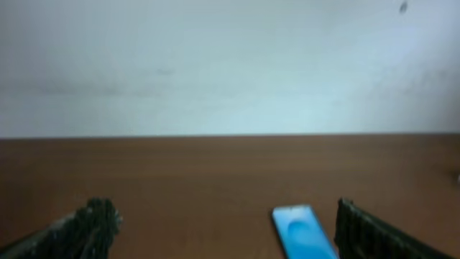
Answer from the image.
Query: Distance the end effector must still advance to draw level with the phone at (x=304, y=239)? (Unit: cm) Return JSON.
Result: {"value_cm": 18.5}
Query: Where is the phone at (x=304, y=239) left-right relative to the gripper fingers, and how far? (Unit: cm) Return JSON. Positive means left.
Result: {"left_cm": -11.8}
